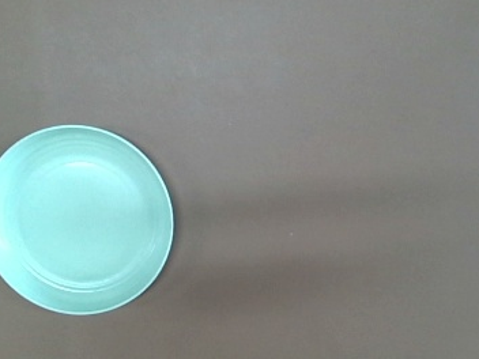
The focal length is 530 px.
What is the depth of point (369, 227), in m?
0.56
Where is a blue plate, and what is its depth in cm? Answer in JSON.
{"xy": [75, 203], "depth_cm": 55.6}
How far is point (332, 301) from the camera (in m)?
0.57
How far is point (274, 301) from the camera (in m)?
0.57
